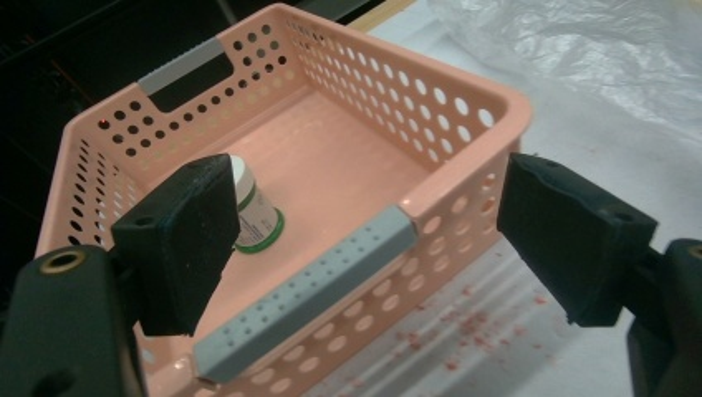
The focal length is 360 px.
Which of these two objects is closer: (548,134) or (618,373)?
(618,373)

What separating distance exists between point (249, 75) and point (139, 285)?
1.013 feet

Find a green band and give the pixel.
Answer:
(264, 243)

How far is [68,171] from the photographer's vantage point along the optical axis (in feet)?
0.79

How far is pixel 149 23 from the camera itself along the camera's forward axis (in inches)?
55.01

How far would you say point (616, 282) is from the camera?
0.07 meters

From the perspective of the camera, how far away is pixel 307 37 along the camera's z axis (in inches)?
11.75

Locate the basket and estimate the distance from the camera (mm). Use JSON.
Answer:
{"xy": [464, 177], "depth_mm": 122}

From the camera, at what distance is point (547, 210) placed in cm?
8.4

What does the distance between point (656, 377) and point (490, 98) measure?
0.358 feet

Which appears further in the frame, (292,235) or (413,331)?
(292,235)

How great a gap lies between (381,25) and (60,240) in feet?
1.23

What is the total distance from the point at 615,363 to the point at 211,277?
0.510 ft

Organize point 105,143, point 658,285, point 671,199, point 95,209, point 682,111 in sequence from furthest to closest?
point 105,143, point 95,209, point 682,111, point 671,199, point 658,285

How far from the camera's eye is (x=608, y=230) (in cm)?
6.8

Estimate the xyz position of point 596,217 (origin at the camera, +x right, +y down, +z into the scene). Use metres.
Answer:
(0.048, 0.004, 0.070)

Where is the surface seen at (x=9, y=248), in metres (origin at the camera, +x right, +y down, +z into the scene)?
(-0.923, 0.134, 0.963)

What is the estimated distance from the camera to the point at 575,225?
76 millimetres

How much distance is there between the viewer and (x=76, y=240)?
0.20m
